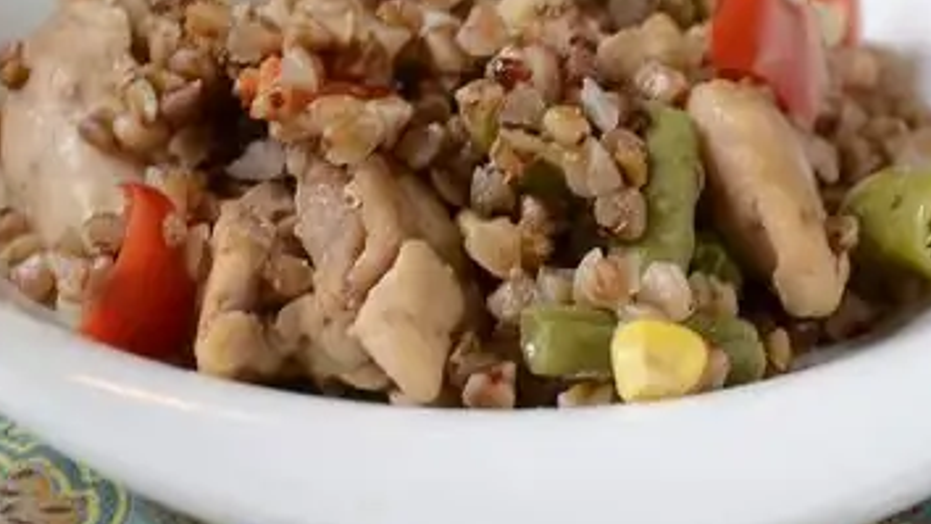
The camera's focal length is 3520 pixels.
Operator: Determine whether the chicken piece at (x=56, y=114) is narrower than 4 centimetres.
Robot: yes
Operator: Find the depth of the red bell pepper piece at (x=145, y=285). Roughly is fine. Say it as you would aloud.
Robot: forty-six centimetres
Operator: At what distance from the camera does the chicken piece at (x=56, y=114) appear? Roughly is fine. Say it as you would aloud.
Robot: forty-nine centimetres
